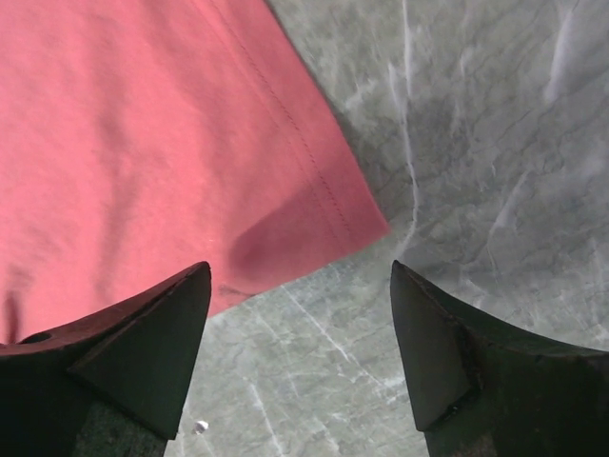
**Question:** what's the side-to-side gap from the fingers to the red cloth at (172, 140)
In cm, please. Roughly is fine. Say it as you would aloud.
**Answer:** left five centimetres

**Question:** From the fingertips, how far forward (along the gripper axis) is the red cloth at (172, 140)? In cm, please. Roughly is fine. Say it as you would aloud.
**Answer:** four centimetres

